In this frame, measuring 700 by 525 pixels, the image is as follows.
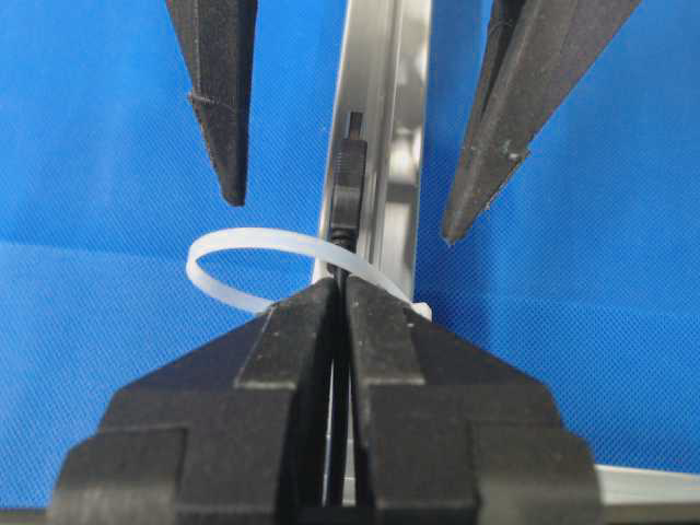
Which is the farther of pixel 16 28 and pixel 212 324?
pixel 16 28

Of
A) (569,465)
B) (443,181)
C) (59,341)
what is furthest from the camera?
(443,181)

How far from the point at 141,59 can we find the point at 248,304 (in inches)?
5.29

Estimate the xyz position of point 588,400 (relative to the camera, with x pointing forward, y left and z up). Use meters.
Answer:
(0.221, -0.076, -0.040)

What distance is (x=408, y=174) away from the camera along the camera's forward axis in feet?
0.724

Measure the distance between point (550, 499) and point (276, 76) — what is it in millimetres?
229

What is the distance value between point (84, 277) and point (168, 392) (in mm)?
163

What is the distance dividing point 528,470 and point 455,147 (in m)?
0.203

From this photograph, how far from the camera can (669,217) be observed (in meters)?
0.251

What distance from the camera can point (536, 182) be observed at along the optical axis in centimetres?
25.5

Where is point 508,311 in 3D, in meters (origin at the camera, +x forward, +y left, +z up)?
(0.233, -0.053, -0.013)

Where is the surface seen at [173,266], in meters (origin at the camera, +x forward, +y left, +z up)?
(0.235, 0.057, 0.002)

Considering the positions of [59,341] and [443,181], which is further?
[443,181]

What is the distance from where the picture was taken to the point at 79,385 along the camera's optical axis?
21.7 cm

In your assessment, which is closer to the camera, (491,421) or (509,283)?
(491,421)

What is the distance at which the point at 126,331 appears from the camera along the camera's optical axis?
0.225 meters

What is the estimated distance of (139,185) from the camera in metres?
0.248

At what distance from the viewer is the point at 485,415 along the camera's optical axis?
0.078 meters

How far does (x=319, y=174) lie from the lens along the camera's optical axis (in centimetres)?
25.2

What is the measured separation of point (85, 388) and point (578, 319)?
15.7 centimetres

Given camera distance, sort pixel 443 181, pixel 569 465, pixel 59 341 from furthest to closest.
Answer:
pixel 443 181
pixel 59 341
pixel 569 465

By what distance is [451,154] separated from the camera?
0.847ft
